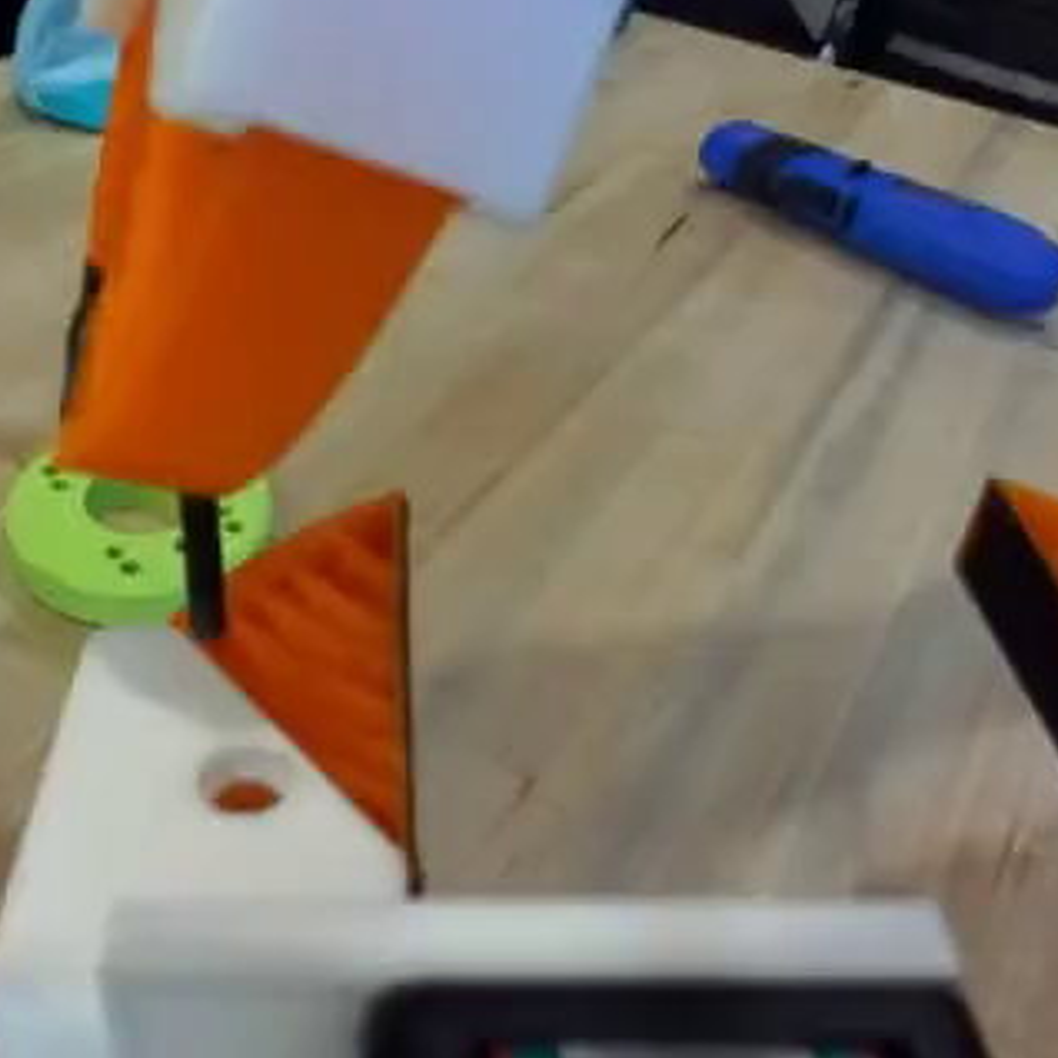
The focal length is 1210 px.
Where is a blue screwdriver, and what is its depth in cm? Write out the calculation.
Location: (949, 244)
Opposite edges: (887, 268), (919, 184)
Apparent span = sqrt((919 - 887)^2 + (268 - 184)^2) = 90 px
Real span ≈ 4.3 cm
Distance from the camera = focal length * real span / apparent span = 1210 * 4.3 / 90 = 57.8 cm
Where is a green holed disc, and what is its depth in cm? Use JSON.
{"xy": [91, 527], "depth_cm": 39.3}
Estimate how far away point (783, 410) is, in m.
0.520
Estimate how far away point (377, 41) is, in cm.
8.7
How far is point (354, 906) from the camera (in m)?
0.094
